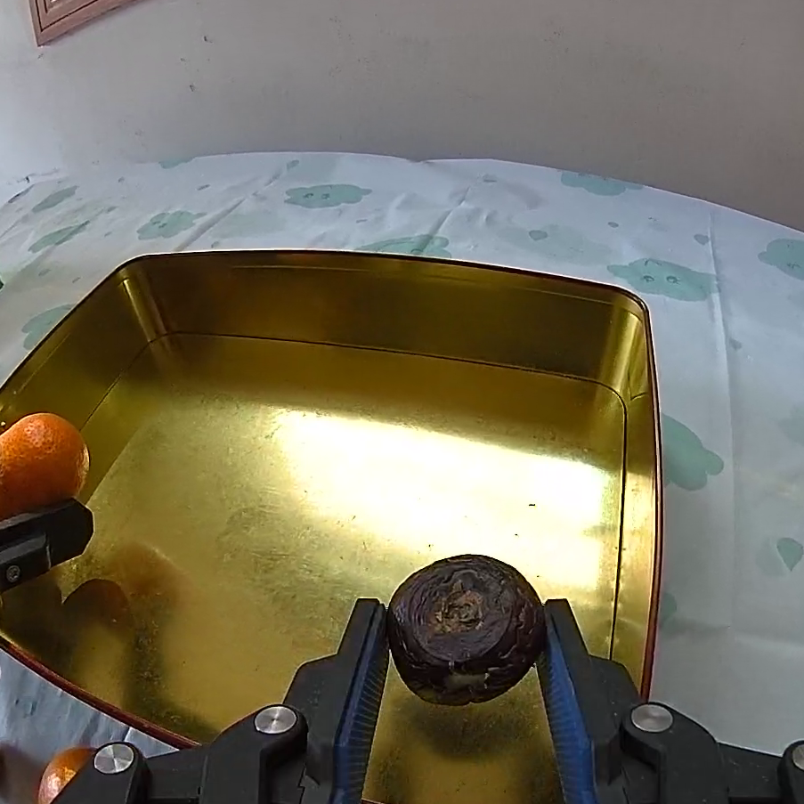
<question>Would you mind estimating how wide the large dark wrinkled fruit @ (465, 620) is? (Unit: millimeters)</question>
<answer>About 32 mm across.</answer>
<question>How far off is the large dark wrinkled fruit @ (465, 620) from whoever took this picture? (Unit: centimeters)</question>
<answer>Somewhere near 10.9 cm.</answer>
